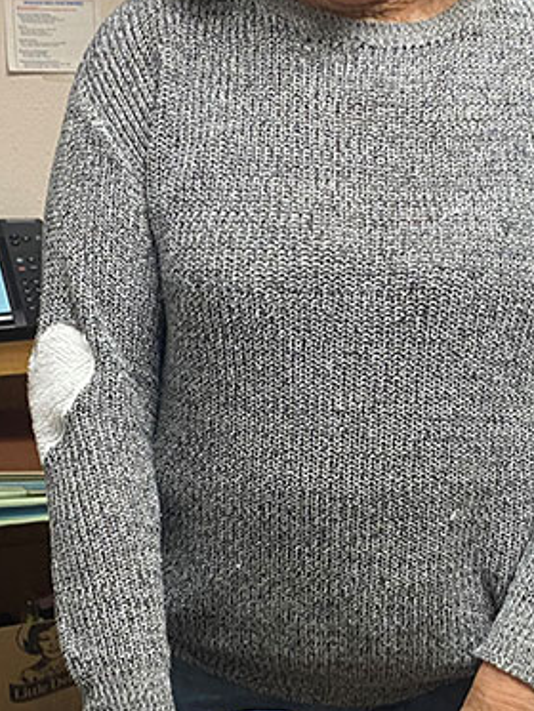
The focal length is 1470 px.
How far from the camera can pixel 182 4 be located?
4.09 feet

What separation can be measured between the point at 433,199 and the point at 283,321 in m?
0.16

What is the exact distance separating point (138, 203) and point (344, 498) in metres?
0.29

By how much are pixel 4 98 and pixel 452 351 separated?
1.49 m

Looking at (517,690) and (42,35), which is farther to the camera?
(42,35)

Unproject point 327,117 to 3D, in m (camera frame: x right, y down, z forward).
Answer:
(0.05, -0.20, 1.20)

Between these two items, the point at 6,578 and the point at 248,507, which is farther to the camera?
the point at 6,578

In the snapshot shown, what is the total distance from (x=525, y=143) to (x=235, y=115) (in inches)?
9.4

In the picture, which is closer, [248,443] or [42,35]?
[248,443]

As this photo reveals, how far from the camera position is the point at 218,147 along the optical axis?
3.89 feet

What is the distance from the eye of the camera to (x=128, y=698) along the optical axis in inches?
45.1

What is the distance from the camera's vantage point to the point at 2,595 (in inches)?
103

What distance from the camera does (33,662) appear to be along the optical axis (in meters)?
2.37

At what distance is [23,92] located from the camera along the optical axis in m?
2.49

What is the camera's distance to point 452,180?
46.9 inches

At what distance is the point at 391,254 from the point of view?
1168 millimetres

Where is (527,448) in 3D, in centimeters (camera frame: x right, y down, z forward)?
(22, 8, 123)

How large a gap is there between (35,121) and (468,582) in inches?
59.3

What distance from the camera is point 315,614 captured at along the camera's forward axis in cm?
123

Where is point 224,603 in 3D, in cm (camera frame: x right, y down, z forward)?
(-4, 21, 124)

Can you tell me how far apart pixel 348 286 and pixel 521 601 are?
0.29 metres
